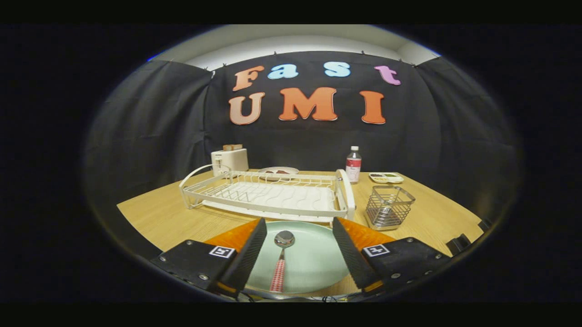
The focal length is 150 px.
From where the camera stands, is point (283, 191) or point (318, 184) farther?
point (318, 184)

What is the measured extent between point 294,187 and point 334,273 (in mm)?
405

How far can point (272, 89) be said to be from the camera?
2.563 feet

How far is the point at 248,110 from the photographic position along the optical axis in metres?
0.84

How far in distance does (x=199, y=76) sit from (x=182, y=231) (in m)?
1.23

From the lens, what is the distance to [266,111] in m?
0.82

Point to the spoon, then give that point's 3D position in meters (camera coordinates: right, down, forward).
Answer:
(281, 261), at (-0.018, 0.150, 0.173)

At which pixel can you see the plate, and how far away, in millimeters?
(313, 261), 182 millimeters

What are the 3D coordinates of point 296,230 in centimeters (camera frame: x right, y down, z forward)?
(0.3, 13.5, 26.2)

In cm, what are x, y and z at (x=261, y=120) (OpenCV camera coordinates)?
(-20.1, -34.3, 84.2)

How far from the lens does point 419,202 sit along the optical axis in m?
0.35

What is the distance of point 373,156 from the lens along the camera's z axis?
0.76 m

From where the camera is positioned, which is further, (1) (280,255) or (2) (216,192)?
(2) (216,192)

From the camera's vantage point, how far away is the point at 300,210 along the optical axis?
27.3 cm

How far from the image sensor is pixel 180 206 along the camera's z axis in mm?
333

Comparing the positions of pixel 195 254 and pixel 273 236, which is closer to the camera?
pixel 195 254

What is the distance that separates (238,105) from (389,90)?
96.8 cm

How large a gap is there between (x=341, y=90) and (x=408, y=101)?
45.1 centimetres

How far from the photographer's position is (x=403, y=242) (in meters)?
0.07
